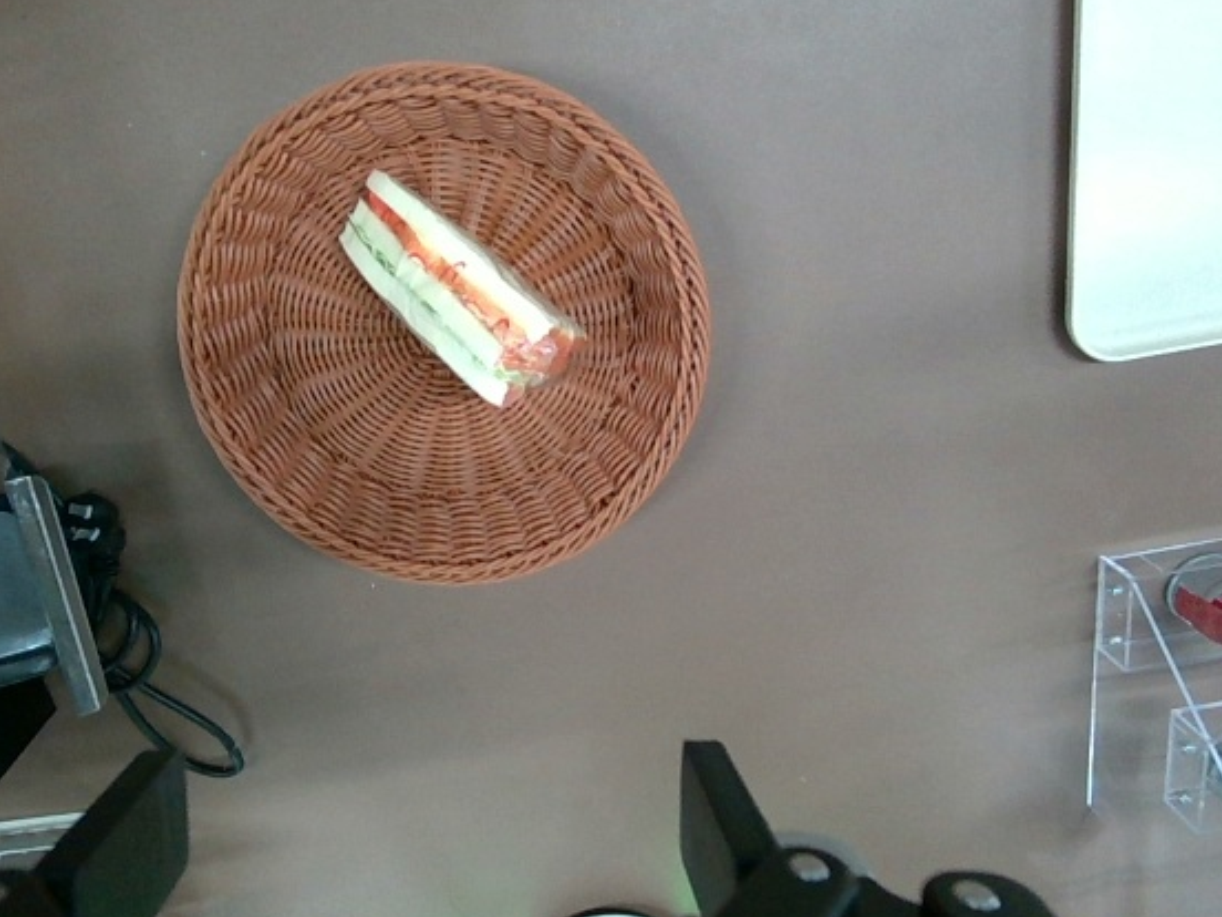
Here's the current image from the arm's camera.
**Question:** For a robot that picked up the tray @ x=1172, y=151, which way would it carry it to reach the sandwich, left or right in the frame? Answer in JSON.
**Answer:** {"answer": "left"}

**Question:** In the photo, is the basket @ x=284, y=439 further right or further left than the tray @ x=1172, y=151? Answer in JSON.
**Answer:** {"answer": "left"}

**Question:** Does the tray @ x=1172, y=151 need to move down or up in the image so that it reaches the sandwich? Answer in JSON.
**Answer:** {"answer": "down"}

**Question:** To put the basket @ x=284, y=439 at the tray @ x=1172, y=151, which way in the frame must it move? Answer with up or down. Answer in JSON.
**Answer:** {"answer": "up"}

